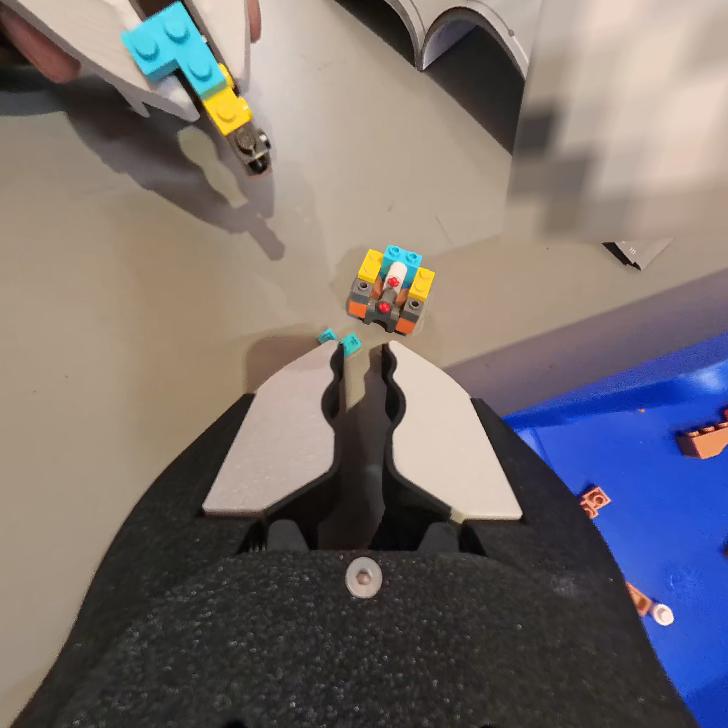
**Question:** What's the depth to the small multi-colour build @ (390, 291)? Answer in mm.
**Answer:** roughly 135 mm

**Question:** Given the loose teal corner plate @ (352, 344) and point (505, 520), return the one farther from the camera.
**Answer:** the loose teal corner plate @ (352, 344)

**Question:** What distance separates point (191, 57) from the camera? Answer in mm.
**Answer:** roughly 71 mm

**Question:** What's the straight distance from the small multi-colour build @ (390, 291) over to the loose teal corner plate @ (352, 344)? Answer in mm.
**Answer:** roughly 32 mm

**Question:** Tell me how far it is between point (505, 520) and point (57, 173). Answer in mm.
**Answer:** roughly 254 mm

